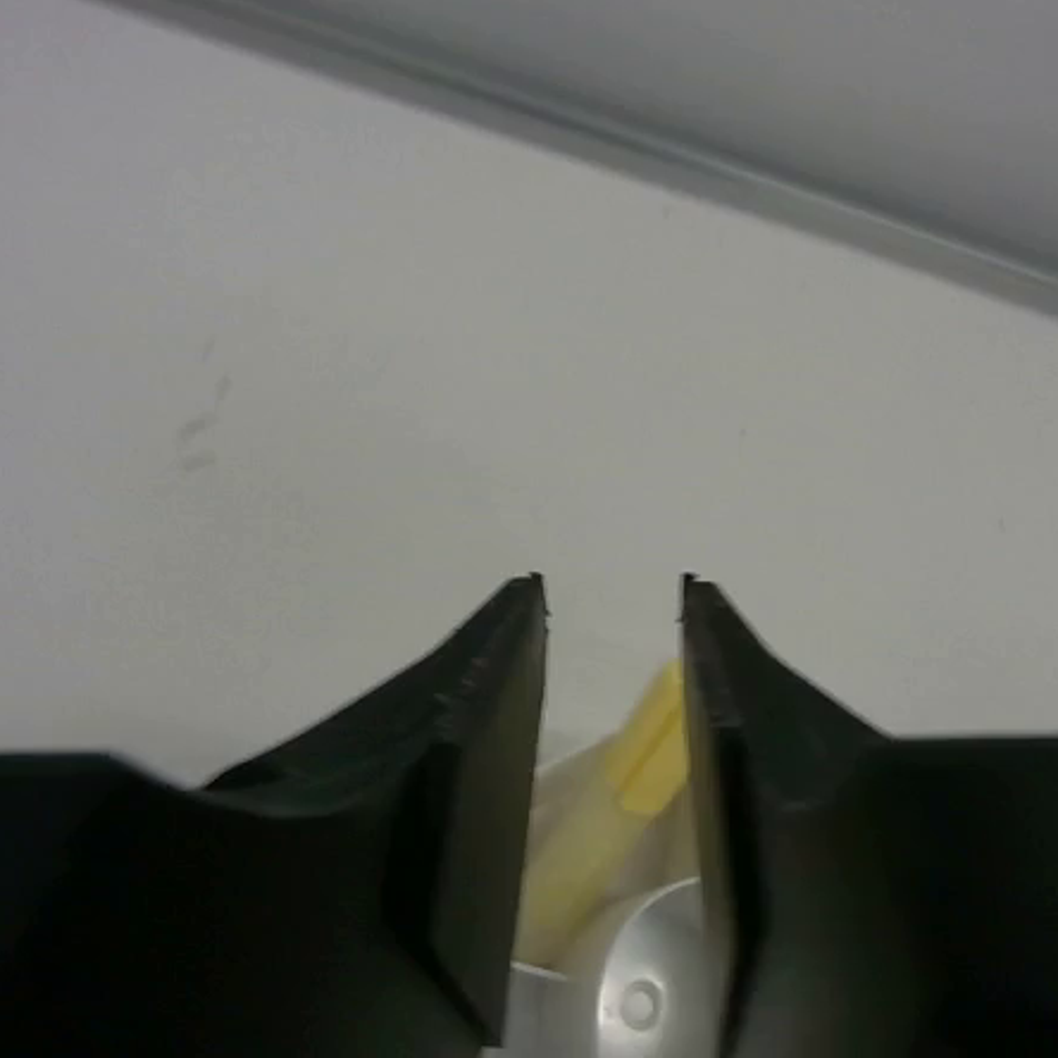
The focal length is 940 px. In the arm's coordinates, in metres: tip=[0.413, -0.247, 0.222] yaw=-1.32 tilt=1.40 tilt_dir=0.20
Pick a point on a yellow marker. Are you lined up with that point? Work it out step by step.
Yellow marker: pixel (582, 854)
Going straight down, the gripper lands at: (470, 836)
Offset right in the image ≈ 0.023 m
Offset up in the image ≈ -0.017 m
Image right, in the arm's axes = (cos(yaw), sin(yaw)) = (cos(-1.32), sin(-1.32)) = (0.248, -0.969)
Image up, in the arm's axes = (-sin(yaw), cos(yaw)) = (0.969, 0.248)
Move = offset right * image right + offset up * image up = 0.023 * (0.248, -0.969) + (-0.017) * (0.969, 0.248) = (-0.011, -0.027) m
New position = tip + move = (0.413, -0.247) + (-0.011, -0.027) = (0.402, -0.274) m
Length of the move = sqrt((-0.011)^2 + (-0.027)^2) = 0.029 m
Lined up (within 0.02 m)? 0.029 >= 0.02, so no
